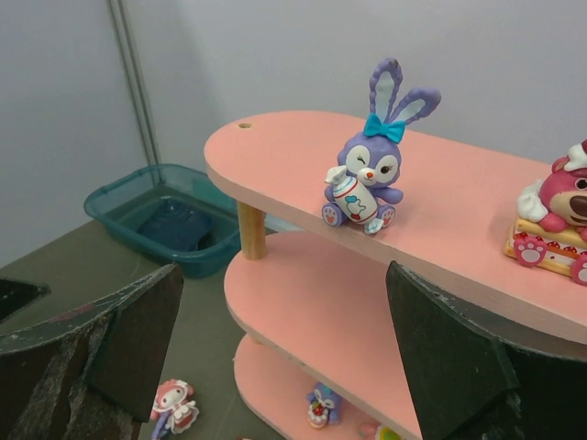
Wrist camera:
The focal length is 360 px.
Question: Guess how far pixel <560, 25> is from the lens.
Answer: About 16.5 in

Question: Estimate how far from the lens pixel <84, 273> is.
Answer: About 27.4 in

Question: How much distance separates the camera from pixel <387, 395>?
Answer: About 12.0 in

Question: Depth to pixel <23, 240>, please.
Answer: About 30.5 in

